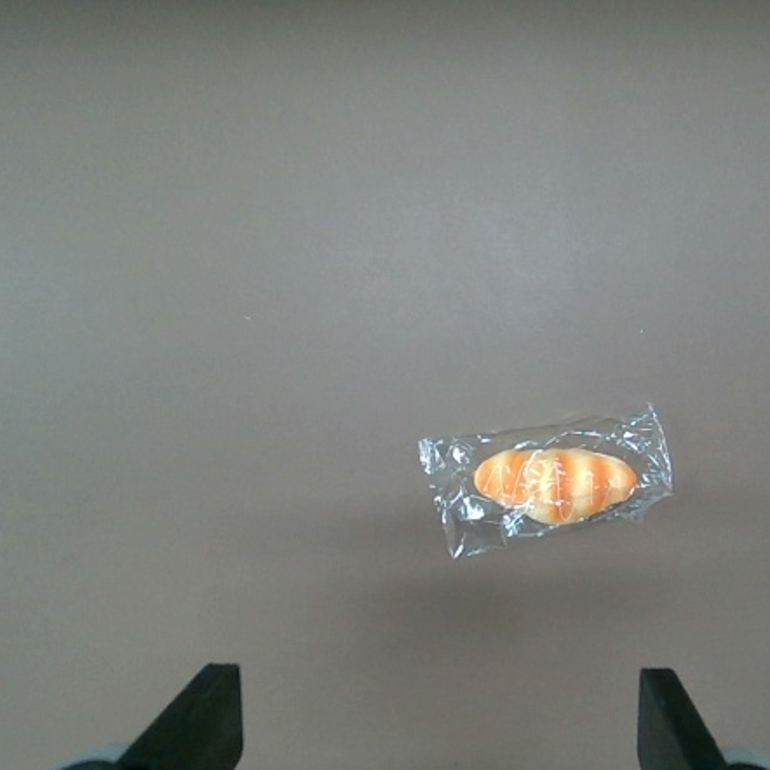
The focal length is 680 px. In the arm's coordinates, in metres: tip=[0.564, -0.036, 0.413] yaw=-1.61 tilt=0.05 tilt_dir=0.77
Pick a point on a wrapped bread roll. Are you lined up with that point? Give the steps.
Wrapped bread roll: at (553, 485)
Where the gripper would land: (487, 427)
Gap right in the picture ≈ 0.054 m
Gap up in the picture ≈ -0.045 m
Picture right, in the arm's axes = (cos(yaw), sin(yaw)) = (cos(-1.61), sin(-1.61)) = (-0.039, -0.999)
Picture up, in the arm's axes = (-sin(yaw), cos(yaw)) = (0.999, -0.039)
Move = gap right × picture right + gap up × picture up = 0.054 × (-0.039, -0.999) + (-0.045) × (0.999, -0.039) = (-0.047, -0.052) m
Target = tip + move = (0.564, -0.036) + (-0.047, -0.052) = (0.517, -0.088) m
Distance to move = √((-0.047)² + (-0.052)²) = 0.070 m
Lined up (within 0.02 m)? 0.070 ≥ 0.02, so no
